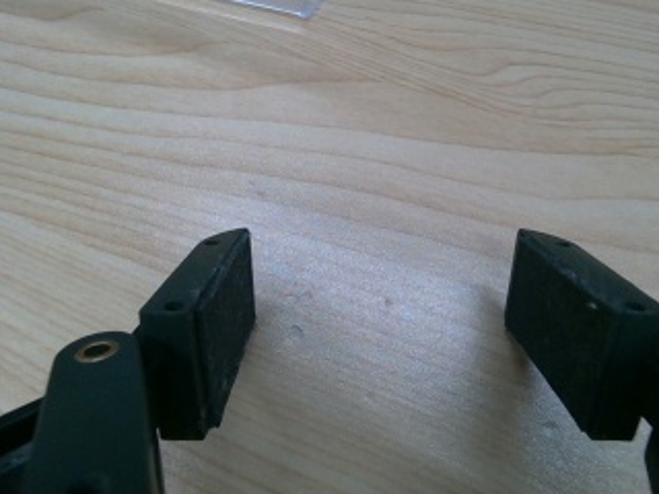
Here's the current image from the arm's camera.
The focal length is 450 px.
[request] From the camera, how far is the surface at (66, 31)? Tell me briefly.
[reply] Depth: 16.4 centimeters.
[request] How much more distant from the viewpoint is the surface at (567, 196) than the surface at (439, 404)? Tell me briefly.
[reply] Just about 2.5 centimeters.
[request] Give me the direct distance from the surface at (639, 196) to the surface at (439, 404). Answer in a sentence.
[reply] I get 8.5 centimeters.
[request] Which is further into the scene, the surface at (585, 167) or the surface at (209, 258)? Tell me briefly.
[reply] The surface at (585, 167).
[request] What's the range from the camera to the surface at (363, 451)? Tell me briefly.
[reply] Roughly 9.6 centimeters from the viewpoint.
[request] What's the depth to the surface at (639, 196)? Answer in a sentence.
[reply] It's about 12.5 centimeters away.
